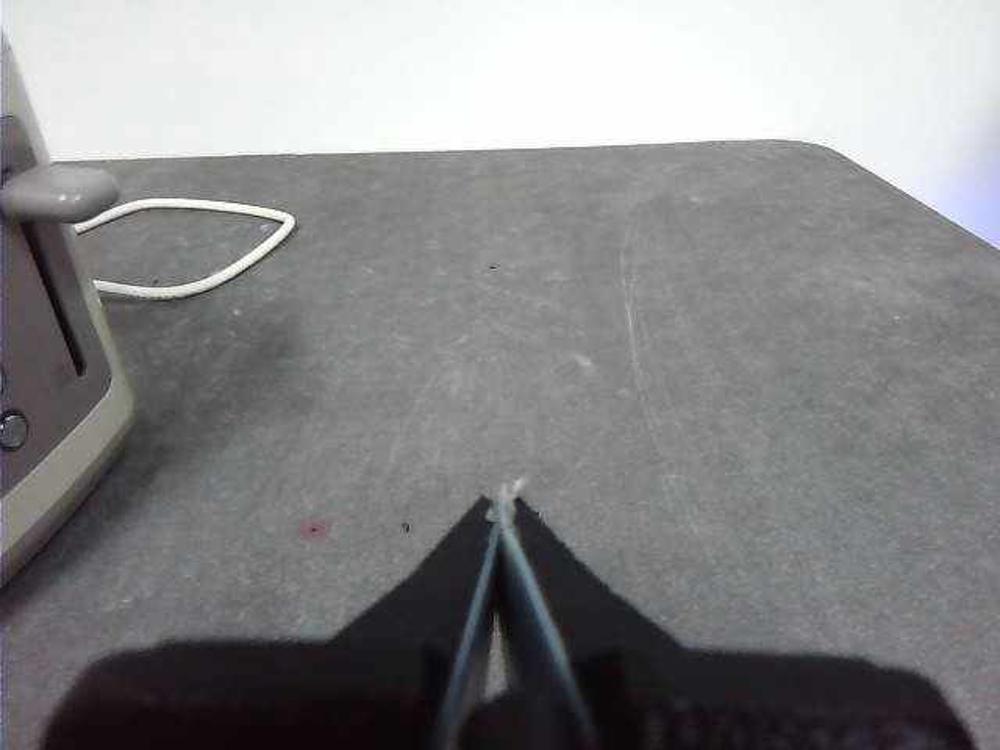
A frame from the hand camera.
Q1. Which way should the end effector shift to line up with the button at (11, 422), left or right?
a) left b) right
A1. a

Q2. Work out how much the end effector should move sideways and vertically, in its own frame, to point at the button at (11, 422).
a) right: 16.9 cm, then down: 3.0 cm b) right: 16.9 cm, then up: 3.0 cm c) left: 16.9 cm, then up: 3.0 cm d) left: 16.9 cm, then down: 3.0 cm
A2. d

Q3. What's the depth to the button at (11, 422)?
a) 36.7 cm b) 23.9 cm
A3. b

